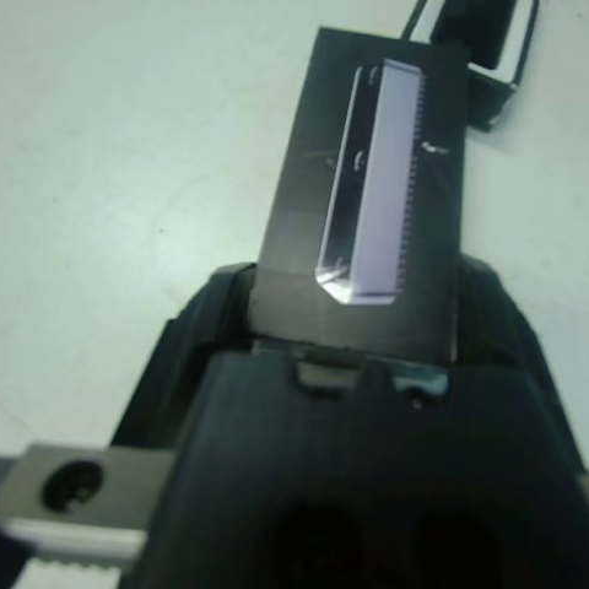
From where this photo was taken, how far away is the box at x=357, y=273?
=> 95 mm.
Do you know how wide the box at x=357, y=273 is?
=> About 53 mm, judging by the image.
